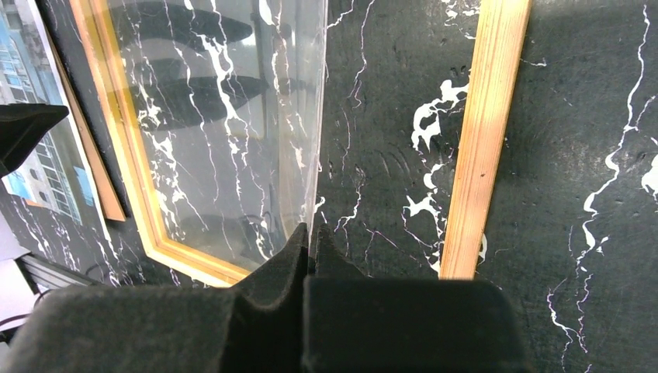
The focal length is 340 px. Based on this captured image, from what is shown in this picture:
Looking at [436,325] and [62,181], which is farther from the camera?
[62,181]

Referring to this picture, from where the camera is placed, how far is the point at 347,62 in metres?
0.199

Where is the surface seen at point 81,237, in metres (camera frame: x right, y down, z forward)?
(-0.385, 0.073, 0.516)

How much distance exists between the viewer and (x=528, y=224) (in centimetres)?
18.3

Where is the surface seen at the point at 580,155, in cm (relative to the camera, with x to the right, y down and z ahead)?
(12.1, -1.6, 16.0)

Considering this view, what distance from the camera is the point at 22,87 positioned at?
0.404 m

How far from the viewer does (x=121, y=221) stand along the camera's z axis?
0.422 m

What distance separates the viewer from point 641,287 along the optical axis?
169mm

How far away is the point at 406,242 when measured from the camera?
0.227 m

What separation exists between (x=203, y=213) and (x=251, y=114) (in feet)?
0.423

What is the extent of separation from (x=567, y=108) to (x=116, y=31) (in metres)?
0.339

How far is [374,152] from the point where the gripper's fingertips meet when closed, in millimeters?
84

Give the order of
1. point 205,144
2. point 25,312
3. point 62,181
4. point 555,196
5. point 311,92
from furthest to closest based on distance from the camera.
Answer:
point 25,312 > point 62,181 > point 205,144 > point 311,92 > point 555,196

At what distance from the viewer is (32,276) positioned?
75.8 centimetres

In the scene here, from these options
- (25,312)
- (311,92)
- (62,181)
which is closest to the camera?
(311,92)

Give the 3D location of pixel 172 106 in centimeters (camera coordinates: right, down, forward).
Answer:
(-13.6, -7.3, 29.0)

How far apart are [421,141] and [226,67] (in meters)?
0.150

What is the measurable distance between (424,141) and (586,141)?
76 millimetres

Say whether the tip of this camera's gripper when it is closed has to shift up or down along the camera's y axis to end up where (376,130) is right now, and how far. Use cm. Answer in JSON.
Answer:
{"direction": "up", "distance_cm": 5.4}

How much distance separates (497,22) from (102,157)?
41.0cm

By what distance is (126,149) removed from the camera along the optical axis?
1.070 ft

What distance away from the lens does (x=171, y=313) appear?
3.2 centimetres

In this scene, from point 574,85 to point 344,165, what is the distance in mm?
130

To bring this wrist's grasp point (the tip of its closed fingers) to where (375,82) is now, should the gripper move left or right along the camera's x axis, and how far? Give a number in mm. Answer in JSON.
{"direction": "right", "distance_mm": 35}

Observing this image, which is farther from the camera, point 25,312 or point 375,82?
point 25,312

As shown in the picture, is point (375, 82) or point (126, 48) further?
point (126, 48)

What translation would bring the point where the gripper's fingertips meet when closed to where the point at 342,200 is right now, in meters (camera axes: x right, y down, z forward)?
(0.017, -0.010, 0.091)
